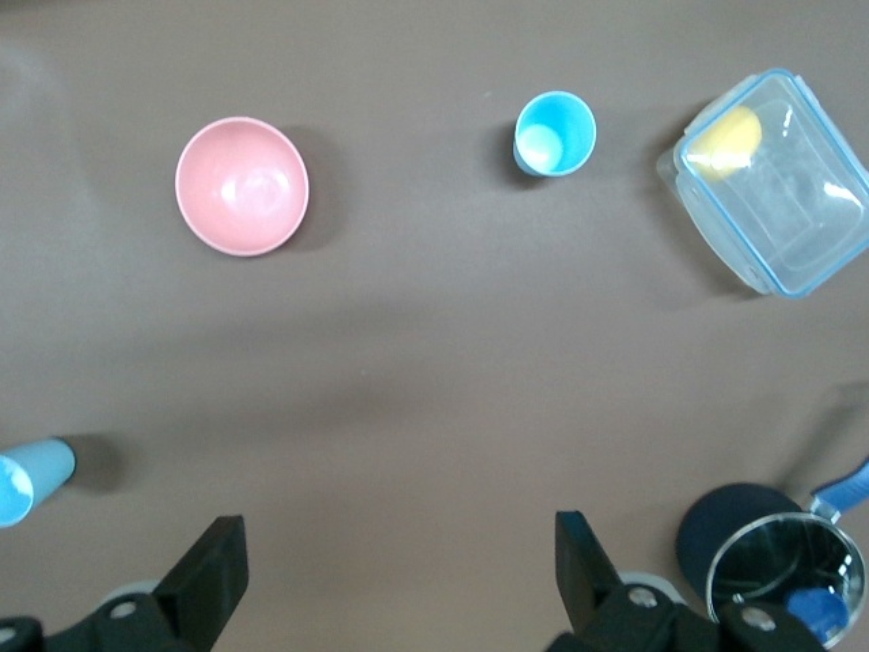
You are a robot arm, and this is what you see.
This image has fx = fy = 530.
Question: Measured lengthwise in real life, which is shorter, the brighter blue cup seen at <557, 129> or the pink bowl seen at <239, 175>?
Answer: brighter blue cup

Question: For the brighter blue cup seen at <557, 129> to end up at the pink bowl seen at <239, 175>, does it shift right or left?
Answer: left

